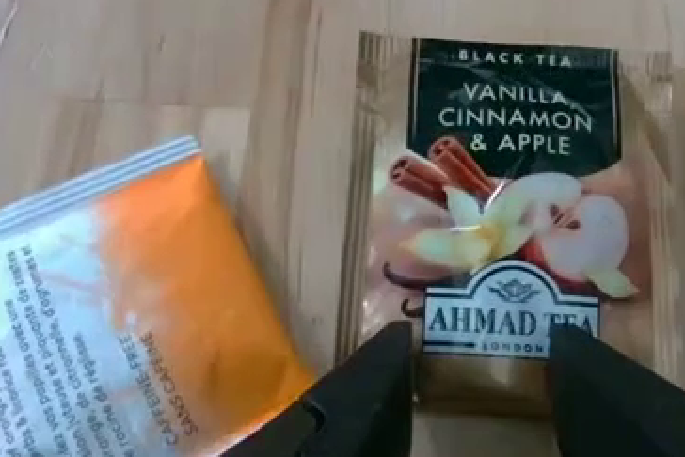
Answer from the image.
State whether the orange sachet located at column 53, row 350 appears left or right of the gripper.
Left
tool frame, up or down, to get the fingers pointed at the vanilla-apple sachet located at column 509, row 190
Up
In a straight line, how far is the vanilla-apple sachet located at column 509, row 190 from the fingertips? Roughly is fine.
3 cm
